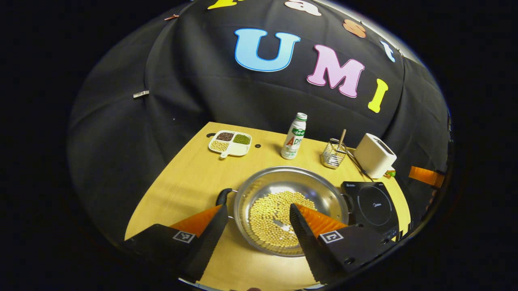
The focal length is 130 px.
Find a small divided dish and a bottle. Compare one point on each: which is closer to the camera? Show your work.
Small divided dish: pixel (223, 146), depth ≈ 49.8 cm
Bottle: pixel (297, 128), depth ≈ 44.0 cm
Depths: 44.0 < 49.8
Answer: bottle
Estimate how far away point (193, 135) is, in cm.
79.1
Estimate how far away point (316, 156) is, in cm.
56.5
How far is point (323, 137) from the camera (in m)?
0.831
